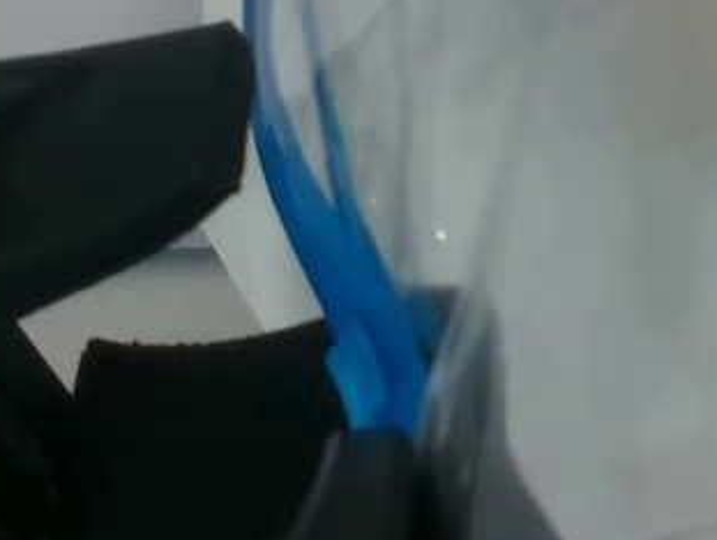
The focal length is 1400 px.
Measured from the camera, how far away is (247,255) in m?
0.720

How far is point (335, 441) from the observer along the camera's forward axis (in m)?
0.114

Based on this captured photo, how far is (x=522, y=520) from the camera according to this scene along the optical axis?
0.101 metres

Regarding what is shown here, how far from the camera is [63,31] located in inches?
32.58
